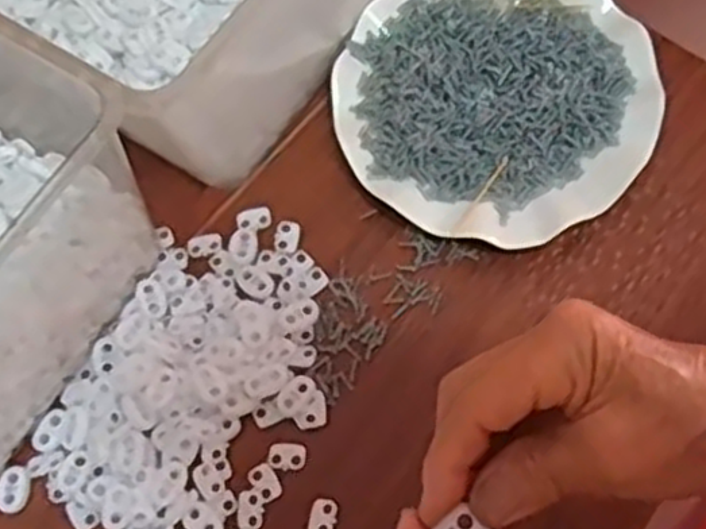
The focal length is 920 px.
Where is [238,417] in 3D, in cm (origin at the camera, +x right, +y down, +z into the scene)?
(-5.8, 7.9, 48.5)

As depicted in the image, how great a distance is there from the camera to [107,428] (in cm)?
48.5

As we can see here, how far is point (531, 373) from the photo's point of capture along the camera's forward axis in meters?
0.286

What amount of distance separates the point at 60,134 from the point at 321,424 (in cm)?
22.5

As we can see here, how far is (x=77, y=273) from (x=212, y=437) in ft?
0.365

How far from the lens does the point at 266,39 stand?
0.529 metres

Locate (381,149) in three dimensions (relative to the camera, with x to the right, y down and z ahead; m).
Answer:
(0.016, -0.065, 0.513)

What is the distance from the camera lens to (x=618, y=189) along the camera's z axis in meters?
0.485

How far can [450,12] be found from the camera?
53.8 cm

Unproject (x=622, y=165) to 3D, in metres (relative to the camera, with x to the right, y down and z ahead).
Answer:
(0.149, -0.055, 0.494)

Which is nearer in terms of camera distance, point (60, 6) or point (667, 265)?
point (667, 265)

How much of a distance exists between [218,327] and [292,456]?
0.080 meters

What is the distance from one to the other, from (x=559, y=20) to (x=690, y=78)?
8.7 centimetres

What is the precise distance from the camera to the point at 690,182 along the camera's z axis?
51.2 cm

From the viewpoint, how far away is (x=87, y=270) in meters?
0.498

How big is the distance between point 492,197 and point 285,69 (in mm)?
141

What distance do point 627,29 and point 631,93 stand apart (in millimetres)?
41

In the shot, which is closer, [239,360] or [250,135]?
[239,360]

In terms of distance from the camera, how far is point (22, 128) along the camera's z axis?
55.0 centimetres

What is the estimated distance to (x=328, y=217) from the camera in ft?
1.722

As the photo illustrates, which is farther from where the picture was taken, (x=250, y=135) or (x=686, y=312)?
(x=250, y=135)
